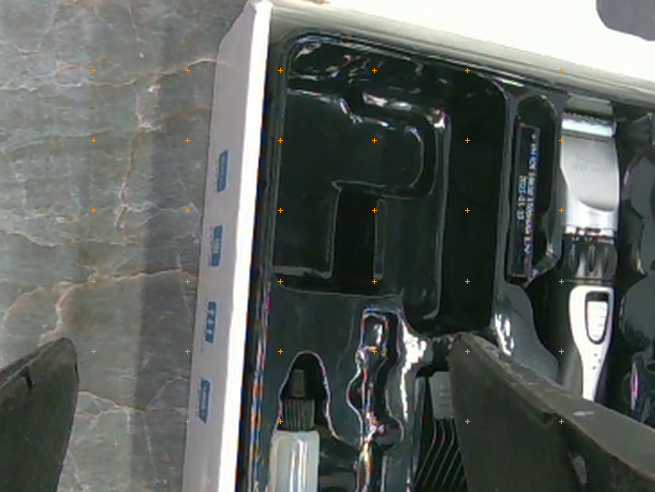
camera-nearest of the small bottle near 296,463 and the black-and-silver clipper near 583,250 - The small bottle
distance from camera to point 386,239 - 31.7 centimetres
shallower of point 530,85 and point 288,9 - Point 288,9
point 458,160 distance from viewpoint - 32.5 centimetres
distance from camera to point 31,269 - 26.9 centimetres
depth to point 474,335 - 29.9 centimetres
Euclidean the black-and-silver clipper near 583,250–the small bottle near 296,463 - 16.1 centimetres
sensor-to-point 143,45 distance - 29.1 centimetres
